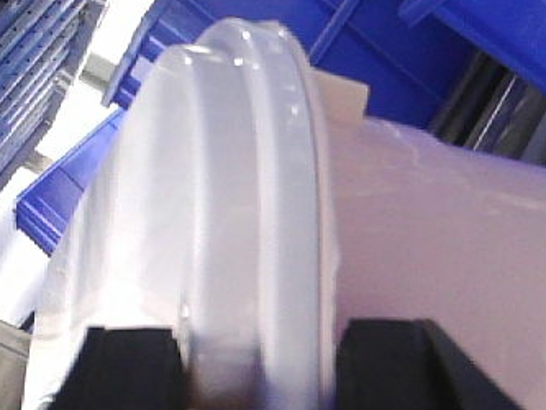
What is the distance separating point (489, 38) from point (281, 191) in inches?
19.47

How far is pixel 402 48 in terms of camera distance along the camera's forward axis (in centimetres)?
88.2

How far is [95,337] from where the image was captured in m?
0.104

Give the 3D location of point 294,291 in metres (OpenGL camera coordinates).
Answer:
(0.003, -0.011, -0.105)

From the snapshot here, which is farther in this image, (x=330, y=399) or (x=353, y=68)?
(x=353, y=68)

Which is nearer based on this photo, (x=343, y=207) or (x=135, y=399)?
(x=135, y=399)

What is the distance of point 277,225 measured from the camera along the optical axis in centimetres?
10.9

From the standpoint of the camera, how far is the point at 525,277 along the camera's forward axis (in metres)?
0.142

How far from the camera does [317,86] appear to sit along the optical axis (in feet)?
0.412

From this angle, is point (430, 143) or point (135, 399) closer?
point (135, 399)

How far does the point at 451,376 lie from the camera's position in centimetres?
9.4

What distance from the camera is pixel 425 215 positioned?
0.140 meters

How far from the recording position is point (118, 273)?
15.1 centimetres

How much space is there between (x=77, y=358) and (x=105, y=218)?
0.067m

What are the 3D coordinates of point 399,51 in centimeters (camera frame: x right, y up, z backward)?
(13.7, 16.6, -87.8)

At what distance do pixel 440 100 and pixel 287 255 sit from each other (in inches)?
33.58

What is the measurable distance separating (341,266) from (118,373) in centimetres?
4.3

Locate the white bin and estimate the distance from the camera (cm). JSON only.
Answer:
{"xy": [515, 286], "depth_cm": 14.1}
